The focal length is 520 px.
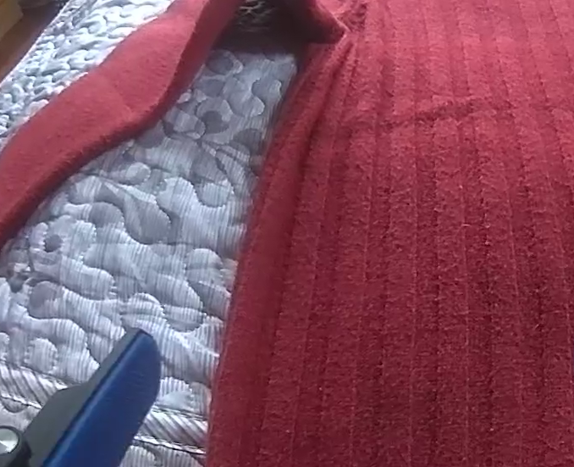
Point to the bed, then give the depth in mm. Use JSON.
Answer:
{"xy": [47, 214], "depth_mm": 268}

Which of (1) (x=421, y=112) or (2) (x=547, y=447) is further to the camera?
(1) (x=421, y=112)

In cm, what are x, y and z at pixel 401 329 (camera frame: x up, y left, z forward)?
(-4.2, -4.8, 21.7)

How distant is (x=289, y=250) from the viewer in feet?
0.80

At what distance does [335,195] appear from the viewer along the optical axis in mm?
258

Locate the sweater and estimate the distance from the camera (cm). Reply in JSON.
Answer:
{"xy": [538, 197], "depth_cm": 23.3}

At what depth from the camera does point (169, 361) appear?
229mm

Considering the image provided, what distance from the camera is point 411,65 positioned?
30.7cm

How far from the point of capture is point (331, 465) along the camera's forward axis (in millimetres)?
195

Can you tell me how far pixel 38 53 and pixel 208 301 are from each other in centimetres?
54.4

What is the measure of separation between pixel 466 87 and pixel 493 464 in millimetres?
213

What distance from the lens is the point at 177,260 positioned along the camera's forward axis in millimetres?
251

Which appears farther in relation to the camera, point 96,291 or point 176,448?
point 96,291

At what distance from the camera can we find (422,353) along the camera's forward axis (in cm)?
21.1

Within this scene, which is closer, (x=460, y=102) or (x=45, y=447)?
(x=45, y=447)

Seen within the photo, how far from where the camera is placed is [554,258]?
0.22 meters

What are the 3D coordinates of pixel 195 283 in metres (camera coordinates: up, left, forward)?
(-0.024, 0.044, 0.247)

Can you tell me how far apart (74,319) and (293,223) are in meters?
0.12

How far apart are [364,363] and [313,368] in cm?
2.1
